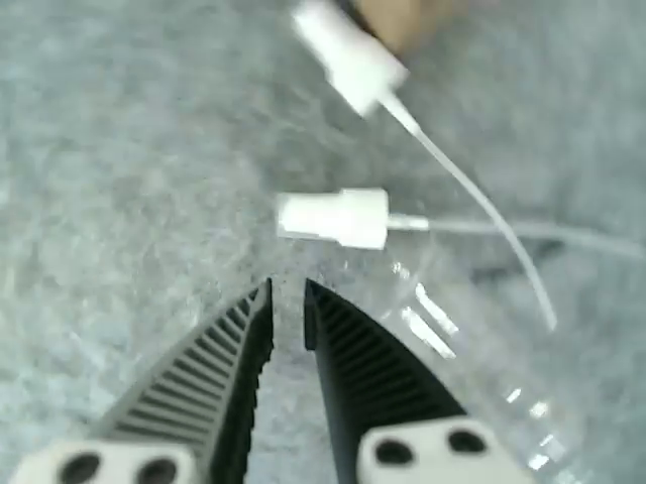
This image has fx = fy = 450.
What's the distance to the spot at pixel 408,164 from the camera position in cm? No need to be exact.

About 18 cm

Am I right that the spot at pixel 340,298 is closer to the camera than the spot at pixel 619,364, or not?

Yes

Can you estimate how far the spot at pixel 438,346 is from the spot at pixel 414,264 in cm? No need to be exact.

About 4 cm

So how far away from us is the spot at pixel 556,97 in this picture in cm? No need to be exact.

About 18 cm

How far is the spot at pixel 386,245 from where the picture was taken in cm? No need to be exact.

About 19 cm

